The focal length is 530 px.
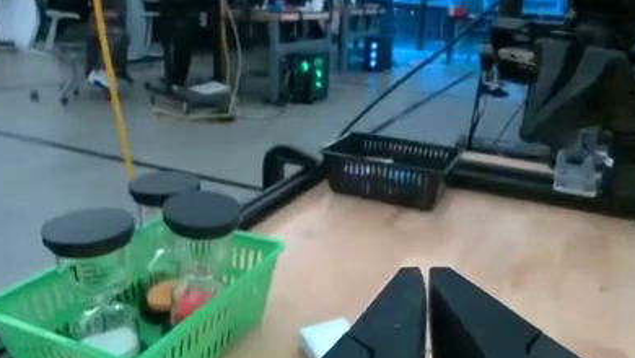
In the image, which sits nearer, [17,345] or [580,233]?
[17,345]

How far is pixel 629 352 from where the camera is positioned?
1.157 ft

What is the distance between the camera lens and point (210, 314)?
318mm

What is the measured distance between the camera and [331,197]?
24.54 inches

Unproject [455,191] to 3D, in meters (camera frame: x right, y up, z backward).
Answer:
(0.174, -0.016, -0.654)

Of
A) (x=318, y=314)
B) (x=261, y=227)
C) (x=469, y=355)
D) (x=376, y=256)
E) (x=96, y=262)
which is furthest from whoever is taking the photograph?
(x=261, y=227)

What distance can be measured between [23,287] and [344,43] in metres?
4.564

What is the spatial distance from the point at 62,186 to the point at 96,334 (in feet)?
8.916

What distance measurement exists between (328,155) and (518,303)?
0.293 metres

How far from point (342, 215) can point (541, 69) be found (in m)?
0.271

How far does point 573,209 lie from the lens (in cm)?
60.9

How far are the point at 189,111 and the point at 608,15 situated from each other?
3.973 meters

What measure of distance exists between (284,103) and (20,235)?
8.403 ft

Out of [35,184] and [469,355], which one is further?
[35,184]

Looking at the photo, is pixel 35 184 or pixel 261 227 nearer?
pixel 261 227

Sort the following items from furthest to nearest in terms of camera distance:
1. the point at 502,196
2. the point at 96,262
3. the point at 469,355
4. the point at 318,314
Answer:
the point at 502,196 > the point at 318,314 > the point at 96,262 > the point at 469,355

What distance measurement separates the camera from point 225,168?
2975mm

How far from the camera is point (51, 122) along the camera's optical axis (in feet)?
12.526

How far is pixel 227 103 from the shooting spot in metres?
4.163

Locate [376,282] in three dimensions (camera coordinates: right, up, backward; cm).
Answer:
(5.1, -8.8, -44.2)

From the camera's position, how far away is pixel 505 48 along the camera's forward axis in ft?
1.401

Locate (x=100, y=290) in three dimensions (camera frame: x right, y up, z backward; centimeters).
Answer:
(-11.8, -6.1, -29.9)

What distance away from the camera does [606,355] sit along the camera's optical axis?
351mm
